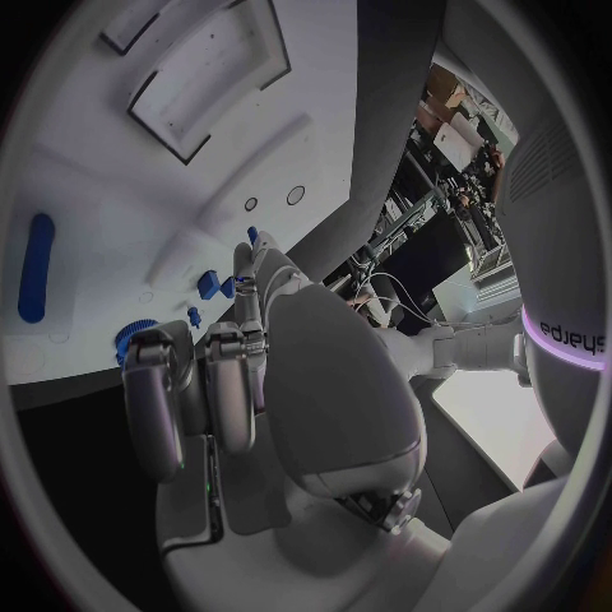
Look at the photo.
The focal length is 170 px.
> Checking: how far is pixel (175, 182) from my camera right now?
~0.081 m
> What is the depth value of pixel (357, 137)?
~0.152 m
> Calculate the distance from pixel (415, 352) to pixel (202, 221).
~0.417 m
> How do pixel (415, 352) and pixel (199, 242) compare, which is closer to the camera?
pixel (199, 242)
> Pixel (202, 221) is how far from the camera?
~0.118 m
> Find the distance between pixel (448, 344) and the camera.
~0.336 m
